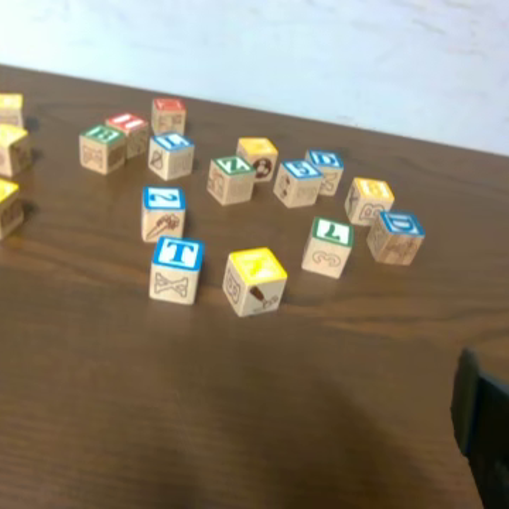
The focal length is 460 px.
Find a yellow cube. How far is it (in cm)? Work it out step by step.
Position in the image: (255, 280)
Edge pixels: (255, 249), (255, 314)
Size in the image = 314 - 249 = 65 px
Physical size: about 4.2 cm
Distance = focal length * physical size / size in the image = 460 * 4.2 / 65 = 29.7 cm
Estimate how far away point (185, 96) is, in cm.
57.2
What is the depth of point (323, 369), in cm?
27.3
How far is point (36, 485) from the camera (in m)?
0.202
